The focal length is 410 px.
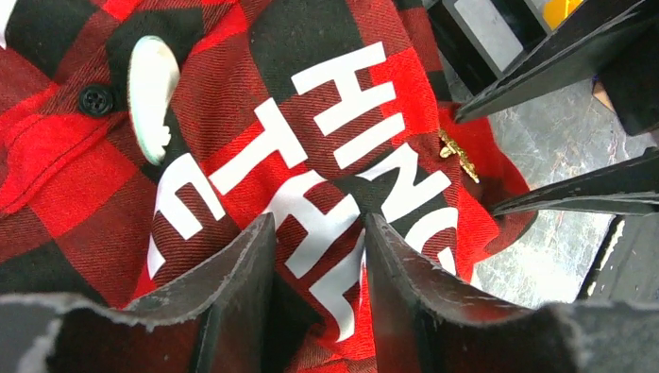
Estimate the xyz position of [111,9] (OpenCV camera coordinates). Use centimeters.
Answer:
(-8.0, -6.5, 14.5)

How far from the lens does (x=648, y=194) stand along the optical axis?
0.16m

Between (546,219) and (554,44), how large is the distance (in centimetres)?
13.4

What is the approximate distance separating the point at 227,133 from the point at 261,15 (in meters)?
0.04

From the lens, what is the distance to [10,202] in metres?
0.14

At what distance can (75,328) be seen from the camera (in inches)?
1.37

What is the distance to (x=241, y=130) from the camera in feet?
0.49

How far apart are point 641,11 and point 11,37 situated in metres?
0.24

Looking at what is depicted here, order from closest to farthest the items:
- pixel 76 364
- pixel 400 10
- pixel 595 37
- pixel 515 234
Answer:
1. pixel 76 364
2. pixel 595 37
3. pixel 515 234
4. pixel 400 10

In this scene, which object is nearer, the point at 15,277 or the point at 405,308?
the point at 405,308

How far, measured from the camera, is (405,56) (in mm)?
161

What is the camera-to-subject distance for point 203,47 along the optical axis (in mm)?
149

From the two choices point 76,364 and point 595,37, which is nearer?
point 76,364

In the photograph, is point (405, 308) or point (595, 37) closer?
point (405, 308)

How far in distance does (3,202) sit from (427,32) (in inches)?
8.58

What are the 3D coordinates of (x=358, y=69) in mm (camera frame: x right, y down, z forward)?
(11, -45, 155)

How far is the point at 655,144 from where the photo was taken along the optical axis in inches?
12.79

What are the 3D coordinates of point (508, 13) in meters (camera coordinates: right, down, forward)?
(0.122, -0.118, 0.275)

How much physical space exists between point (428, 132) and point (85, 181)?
136 millimetres

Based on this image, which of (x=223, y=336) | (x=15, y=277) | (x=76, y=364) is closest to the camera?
(x=76, y=364)

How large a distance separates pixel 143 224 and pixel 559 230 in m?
0.26

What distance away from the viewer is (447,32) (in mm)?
246

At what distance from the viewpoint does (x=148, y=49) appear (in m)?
0.14
